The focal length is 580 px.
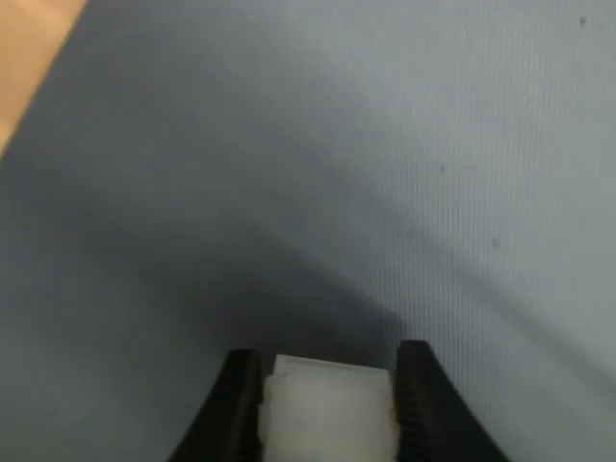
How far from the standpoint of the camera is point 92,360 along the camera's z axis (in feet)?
0.481

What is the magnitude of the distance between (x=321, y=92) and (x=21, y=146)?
6.8 cm

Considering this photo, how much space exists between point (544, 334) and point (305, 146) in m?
0.069

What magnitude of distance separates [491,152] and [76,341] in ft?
0.352

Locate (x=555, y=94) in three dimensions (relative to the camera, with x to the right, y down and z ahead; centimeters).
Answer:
(4.9, -2.7, 11.7)

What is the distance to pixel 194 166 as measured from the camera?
0.129 m

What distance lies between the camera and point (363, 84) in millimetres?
120

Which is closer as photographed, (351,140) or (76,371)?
(351,140)

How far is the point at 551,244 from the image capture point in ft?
0.417

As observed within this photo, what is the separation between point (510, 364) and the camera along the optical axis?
137mm

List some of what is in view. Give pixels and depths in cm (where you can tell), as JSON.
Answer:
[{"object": "white terminal", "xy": [326, 409]}, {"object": "mat", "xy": [336, 174], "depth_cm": 12.6}]

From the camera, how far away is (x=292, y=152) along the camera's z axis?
0.126 m

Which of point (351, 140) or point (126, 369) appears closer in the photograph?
point (351, 140)

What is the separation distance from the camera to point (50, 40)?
12.4cm

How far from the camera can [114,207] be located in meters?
0.133

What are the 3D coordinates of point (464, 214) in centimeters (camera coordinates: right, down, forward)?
(3.4, -0.3, 12.7)
